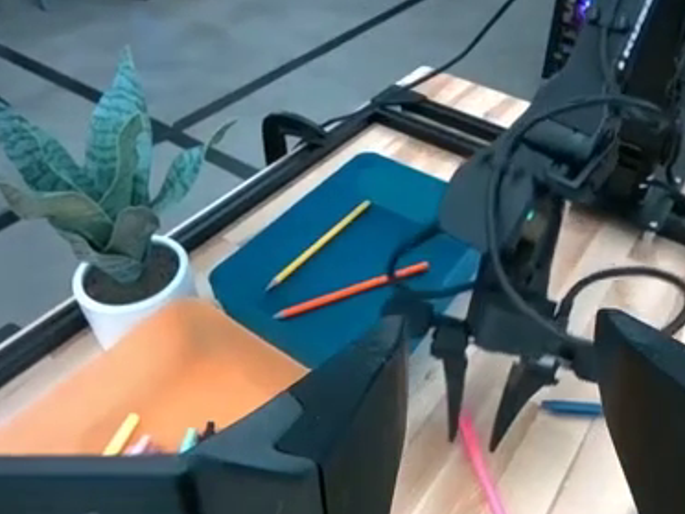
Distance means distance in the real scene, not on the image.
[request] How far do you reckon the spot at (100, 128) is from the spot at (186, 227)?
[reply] 19.2 centimeters
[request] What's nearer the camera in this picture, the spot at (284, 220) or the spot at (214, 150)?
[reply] the spot at (284, 220)
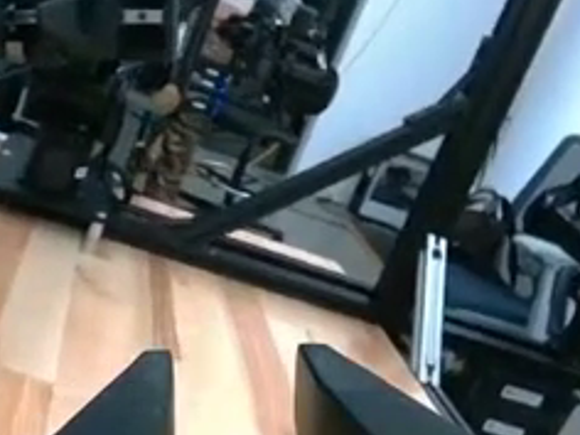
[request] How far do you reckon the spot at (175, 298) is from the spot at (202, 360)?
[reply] 10.8 centimeters
